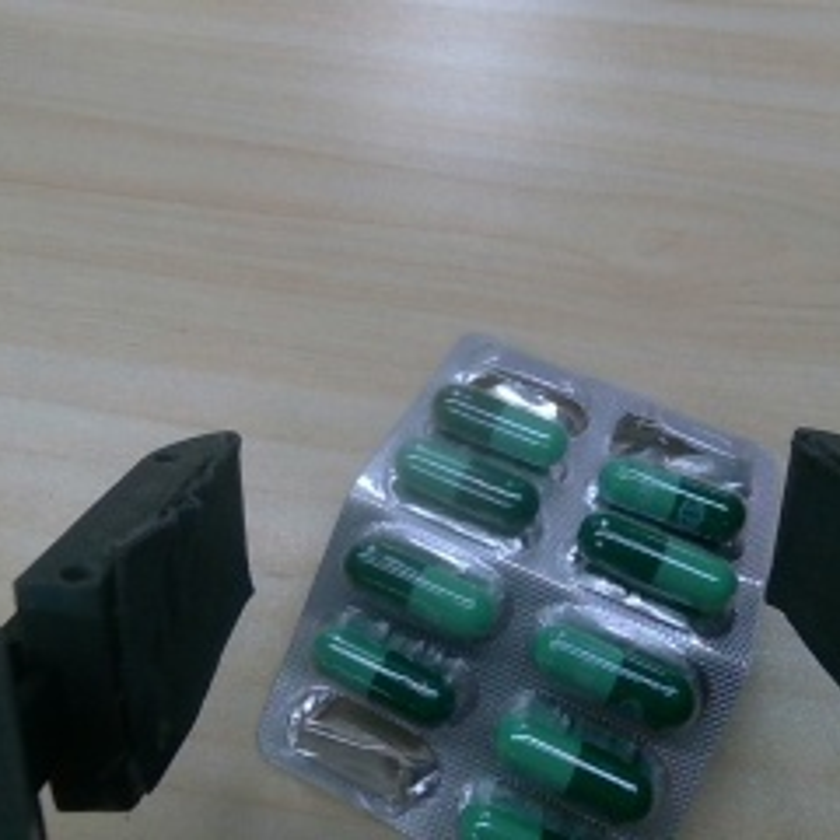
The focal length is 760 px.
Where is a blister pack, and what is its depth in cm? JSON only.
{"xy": [505, 691], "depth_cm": 9.9}
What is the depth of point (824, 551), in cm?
8.4
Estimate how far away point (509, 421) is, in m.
0.112
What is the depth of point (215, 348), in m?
0.137
